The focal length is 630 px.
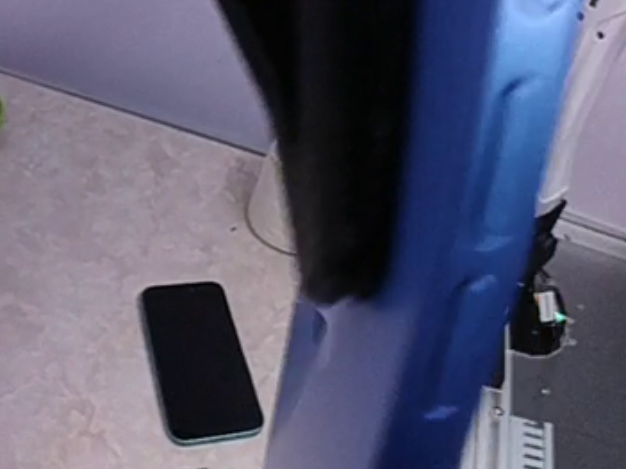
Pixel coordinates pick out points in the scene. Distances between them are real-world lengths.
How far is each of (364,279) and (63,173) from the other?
24.00 inches

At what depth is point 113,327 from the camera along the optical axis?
48.4 cm

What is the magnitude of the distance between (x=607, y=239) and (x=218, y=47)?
21.02 inches

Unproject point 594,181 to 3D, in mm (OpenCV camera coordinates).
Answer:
(346, -61, 721)

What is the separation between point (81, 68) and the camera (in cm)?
78.5

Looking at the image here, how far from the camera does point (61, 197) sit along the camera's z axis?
22.89 inches

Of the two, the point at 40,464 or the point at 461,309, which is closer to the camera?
the point at 461,309

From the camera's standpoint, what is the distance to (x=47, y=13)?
0.74 metres

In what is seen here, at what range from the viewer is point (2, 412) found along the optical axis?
0.40 m

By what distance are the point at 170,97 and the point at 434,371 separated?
78.2cm

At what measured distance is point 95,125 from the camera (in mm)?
682

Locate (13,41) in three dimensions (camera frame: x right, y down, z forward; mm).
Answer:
(-417, -262, 779)

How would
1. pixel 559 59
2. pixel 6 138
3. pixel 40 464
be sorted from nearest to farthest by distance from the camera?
pixel 559 59 → pixel 40 464 → pixel 6 138

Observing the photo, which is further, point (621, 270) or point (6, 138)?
point (621, 270)

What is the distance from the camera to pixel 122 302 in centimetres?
50.6

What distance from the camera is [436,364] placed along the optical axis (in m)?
0.05

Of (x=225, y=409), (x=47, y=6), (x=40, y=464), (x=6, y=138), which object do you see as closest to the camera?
(x=40, y=464)

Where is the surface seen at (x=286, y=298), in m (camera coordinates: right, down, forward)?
(-0.023, 0.057, 0.554)

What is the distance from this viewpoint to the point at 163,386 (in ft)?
1.47

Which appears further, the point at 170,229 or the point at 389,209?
the point at 170,229

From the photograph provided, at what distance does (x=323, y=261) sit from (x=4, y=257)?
1.715ft

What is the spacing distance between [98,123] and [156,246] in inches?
8.22

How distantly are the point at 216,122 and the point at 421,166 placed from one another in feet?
2.51
